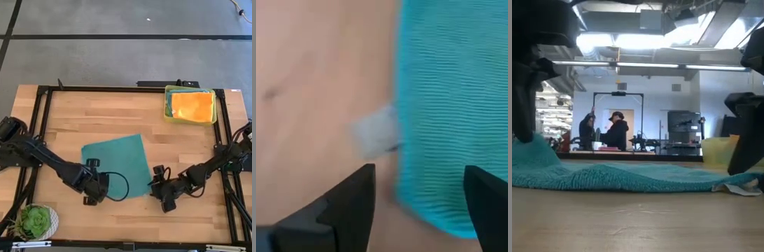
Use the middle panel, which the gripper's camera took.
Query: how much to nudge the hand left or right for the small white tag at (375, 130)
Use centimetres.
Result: 2.2 centimetres to the left.
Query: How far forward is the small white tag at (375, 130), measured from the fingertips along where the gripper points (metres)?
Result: 0.015 metres.
